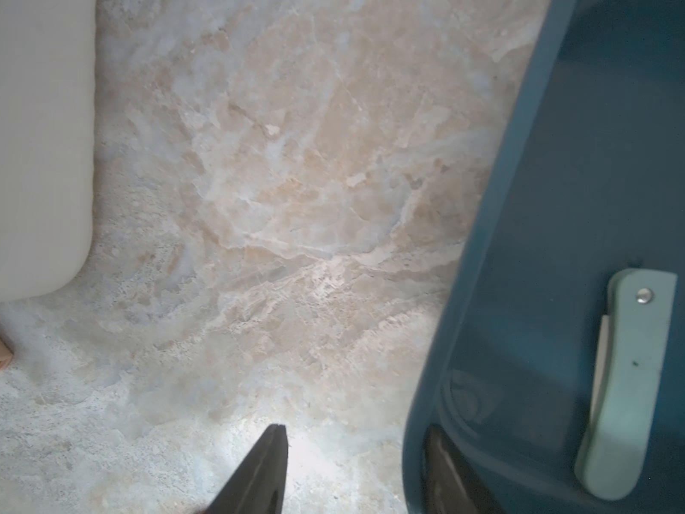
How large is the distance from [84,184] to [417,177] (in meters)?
0.201

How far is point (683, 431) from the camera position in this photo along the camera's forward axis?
0.397ft

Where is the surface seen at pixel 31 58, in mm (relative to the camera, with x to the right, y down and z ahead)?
(-158, -94, 158)

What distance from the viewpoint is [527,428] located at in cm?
13.3

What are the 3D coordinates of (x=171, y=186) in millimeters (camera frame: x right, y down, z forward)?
(-103, -39, 180)

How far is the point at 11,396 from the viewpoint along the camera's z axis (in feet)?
0.671

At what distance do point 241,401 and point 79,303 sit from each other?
0.125m

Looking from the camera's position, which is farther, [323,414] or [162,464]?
[162,464]

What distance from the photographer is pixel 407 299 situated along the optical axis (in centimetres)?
15.0

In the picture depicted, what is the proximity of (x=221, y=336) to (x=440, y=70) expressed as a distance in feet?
0.596

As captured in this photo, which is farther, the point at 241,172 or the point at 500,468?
the point at 241,172

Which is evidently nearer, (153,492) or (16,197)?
(16,197)

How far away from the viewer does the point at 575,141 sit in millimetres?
129

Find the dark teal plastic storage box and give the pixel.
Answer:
[531,200]

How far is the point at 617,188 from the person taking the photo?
0.414ft

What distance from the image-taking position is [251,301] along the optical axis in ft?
0.552

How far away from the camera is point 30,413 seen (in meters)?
0.201

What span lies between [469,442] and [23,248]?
246mm
